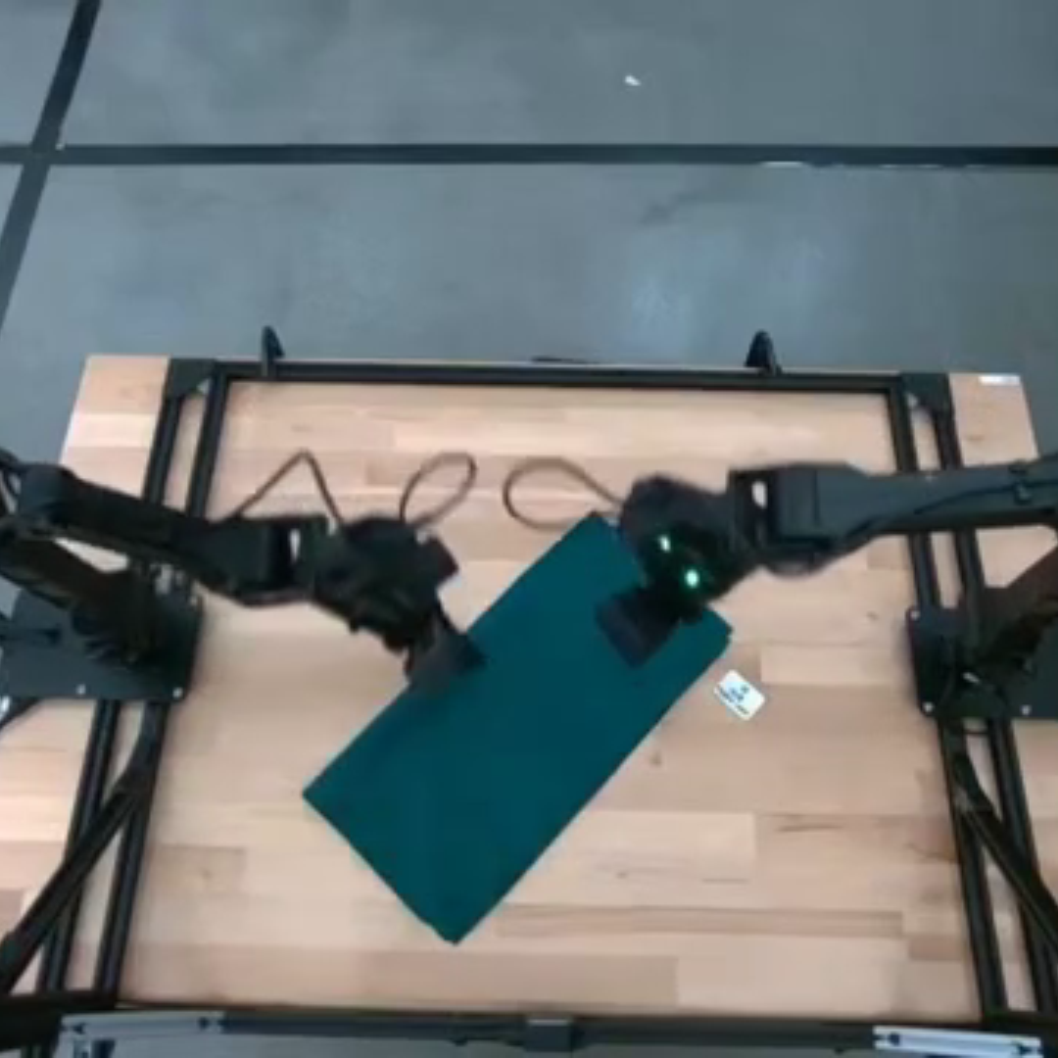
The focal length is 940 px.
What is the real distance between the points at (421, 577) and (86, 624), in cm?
32.6
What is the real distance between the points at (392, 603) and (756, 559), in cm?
34.6
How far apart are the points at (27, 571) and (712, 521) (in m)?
0.572
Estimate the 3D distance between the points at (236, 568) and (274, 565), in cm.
3.5
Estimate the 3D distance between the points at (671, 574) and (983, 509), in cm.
26.2
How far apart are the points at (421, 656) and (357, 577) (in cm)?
9.5
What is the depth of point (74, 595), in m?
0.842
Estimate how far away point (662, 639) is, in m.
0.815
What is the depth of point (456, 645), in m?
0.845
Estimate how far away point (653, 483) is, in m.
0.758
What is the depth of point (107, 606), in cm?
88.5
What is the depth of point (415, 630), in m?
0.892
